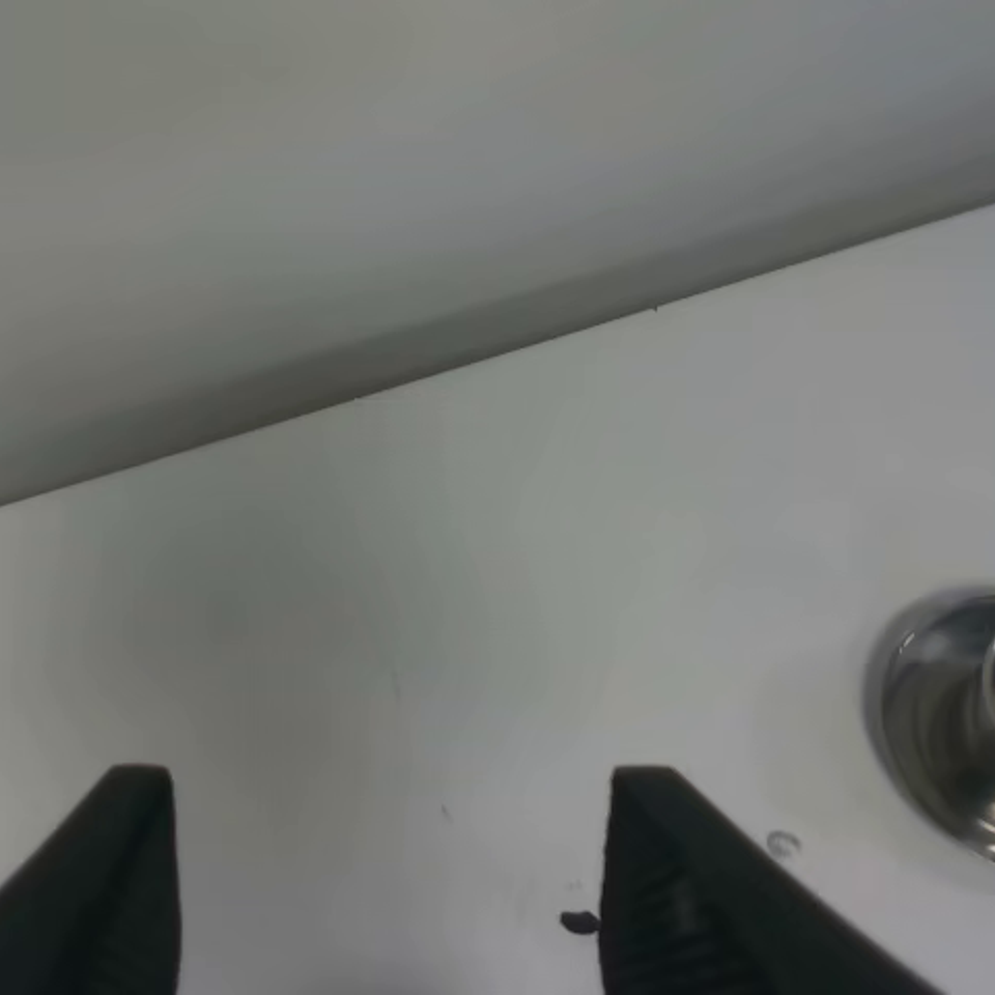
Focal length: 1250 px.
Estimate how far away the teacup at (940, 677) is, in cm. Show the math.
Physical size ~ 9.2 cm
Endpoints: (940, 593), (940, 828)
Apparent size = 828 - 593 = 235 px
Depth = focal length * physical size / apparent size = 1250 * 9.2 / 235 = 48.9 cm
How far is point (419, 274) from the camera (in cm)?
53.5
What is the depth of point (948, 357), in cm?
54.3
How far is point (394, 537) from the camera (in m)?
0.503
